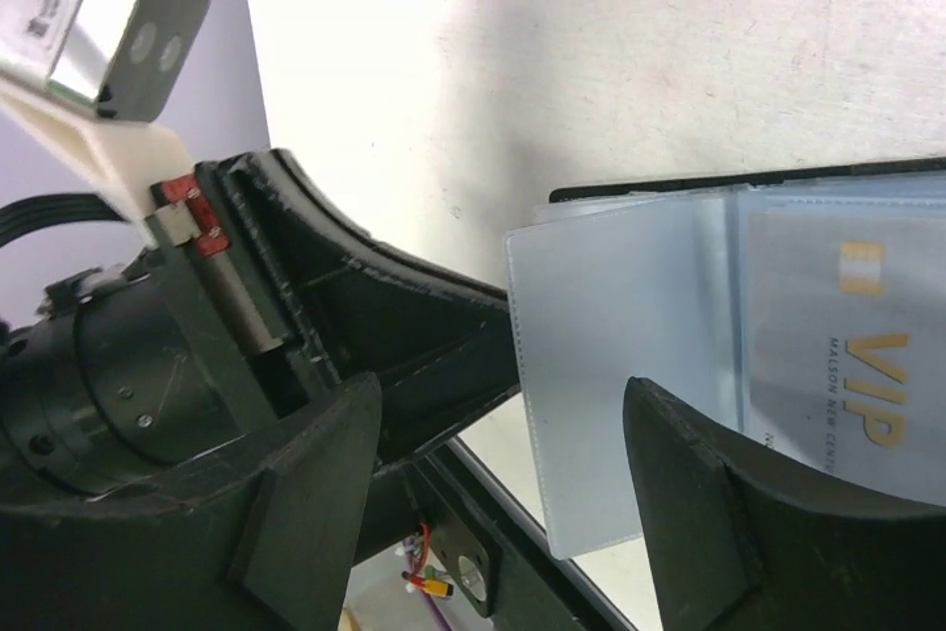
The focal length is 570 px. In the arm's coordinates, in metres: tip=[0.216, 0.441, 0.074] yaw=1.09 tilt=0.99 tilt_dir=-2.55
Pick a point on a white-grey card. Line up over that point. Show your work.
White-grey card: pixel (886, 296)
Spot straight below the gripper: (532, 371)
Error right in the image ~ 0.063 m
Error up in the image ~ 0.034 m
Image right, in the arm's axes = (cos(yaw), sin(yaw)) = (cos(1.09), sin(1.09)) = (0.462, 0.887)
Image up, in the arm's axes = (-sin(yaw), cos(yaw)) = (-0.887, 0.462)
Move = error right * image right + error up * image up = 0.063 * (0.462, 0.887) + 0.034 * (-0.887, 0.462) = (-0.001, 0.072) m
Goal = tip + move = (0.216, 0.441) + (-0.001, 0.072) = (0.215, 0.513) m
Length of the move = sqrt((-0.001)**2 + 0.072**2) = 0.072 m
Already lined up (within 0.02 m)? 0.072 >= 0.02, so no
